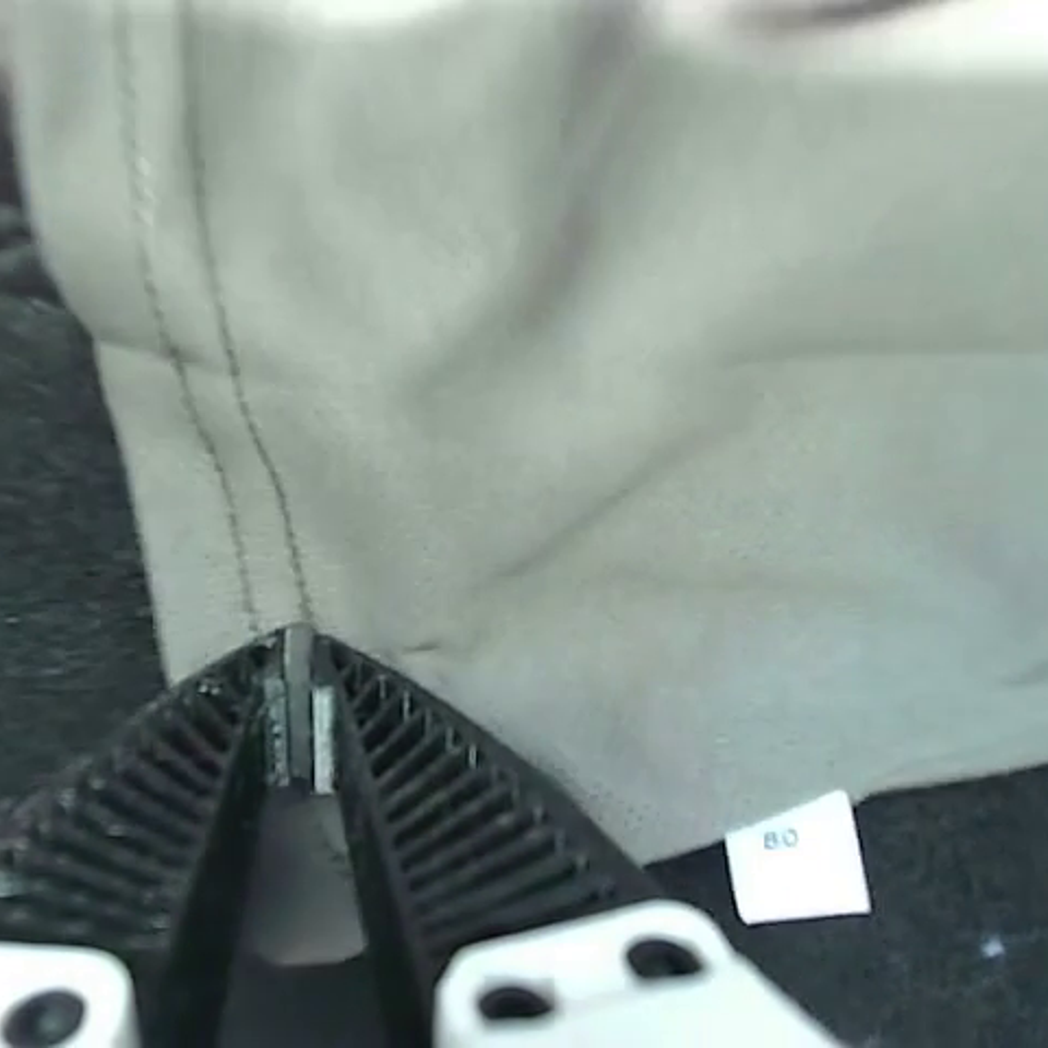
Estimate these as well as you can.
Input: Does the small white label at (787, 852) measure less than 5 cm from side to side? True or false?
Output: true
Input: depth from camera for the small white label at (787, 852)
Output: About 16.3 cm from the camera.
Input: Tell me the distance from the viewpoint to the shirt at (590, 437).
Output: Somewhere near 14.2 cm.
